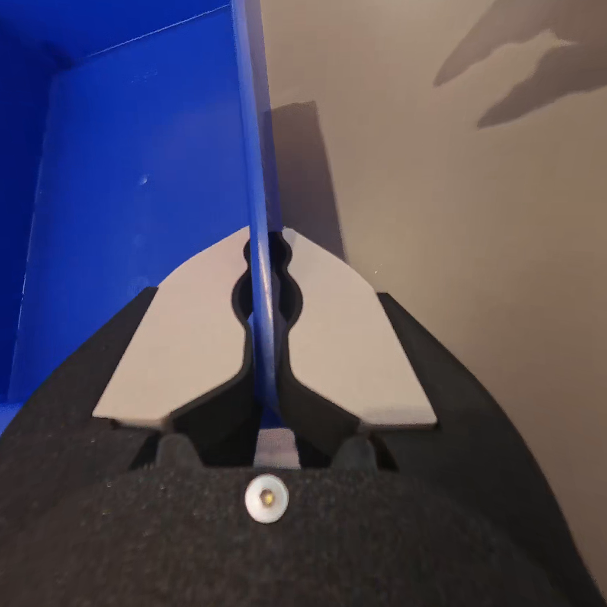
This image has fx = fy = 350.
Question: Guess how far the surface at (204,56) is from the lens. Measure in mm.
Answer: The surface at (204,56) is at a depth of 221 mm.

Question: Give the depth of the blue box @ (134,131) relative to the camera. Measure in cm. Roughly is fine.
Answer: The estimated depth of the blue box @ (134,131) from the camera is 22 cm.

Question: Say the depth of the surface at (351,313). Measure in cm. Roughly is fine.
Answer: The range from the camera to the surface at (351,313) is 9 cm.

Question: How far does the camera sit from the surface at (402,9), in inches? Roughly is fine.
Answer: Along the camera's viewing axis, the surface at (402,9) is 12 in out.

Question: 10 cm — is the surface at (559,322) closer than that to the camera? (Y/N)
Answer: N

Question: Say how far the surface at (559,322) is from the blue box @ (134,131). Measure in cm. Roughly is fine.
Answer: Measured point to point, the surface at (559,322) and the blue box @ (134,131) are 32 cm apart.

